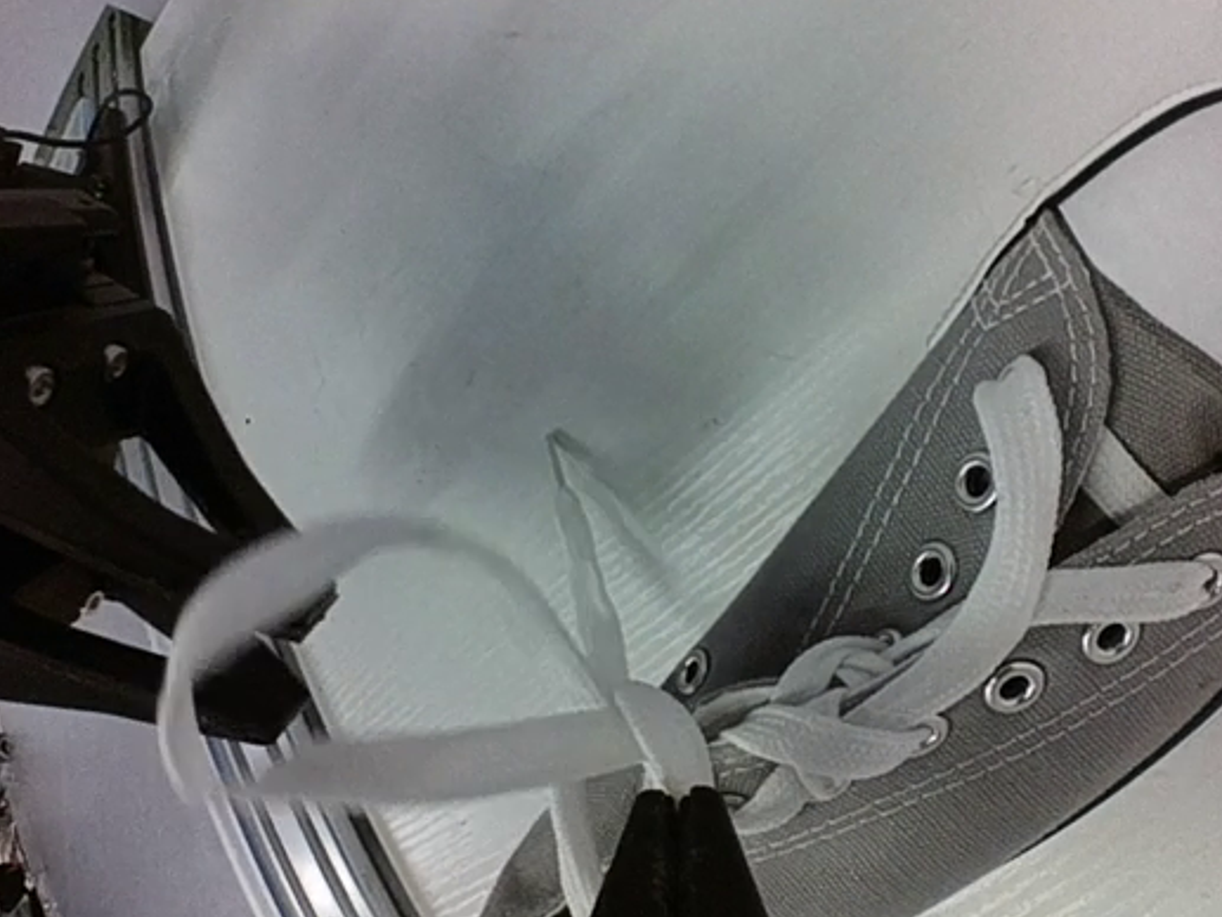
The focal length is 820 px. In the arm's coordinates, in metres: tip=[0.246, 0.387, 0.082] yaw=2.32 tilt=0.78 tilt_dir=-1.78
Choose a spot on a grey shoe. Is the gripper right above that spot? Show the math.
Grey shoe: pixel (1197, 523)
Going straight down, the gripper lands at: (770, 768)
Gap right in the image ≈ 0.062 m
Gap up in the image ≈ 0.035 m
Image right, in the arm's axes = (cos(yaw), sin(yaw)) = (cos(2.32), sin(2.32)) = (-0.681, 0.732)
Image up, in the arm's axes = (-sin(yaw), cos(yaw)) = (-0.732, -0.681)
Move = gap right × image right + gap up × image up = 0.062 × (-0.681, 0.732) + 0.035 × (-0.732, -0.681) = (-0.068, 0.022) m
Target = tip + move = (0.246, 0.387) + (-0.068, 0.022) = (0.178, 0.409) m
Length of the move = √((-0.068)² + 0.022²) = 0.071 m
Lined up (within 0.02 m)? 0.071 ≥ 0.02, so no
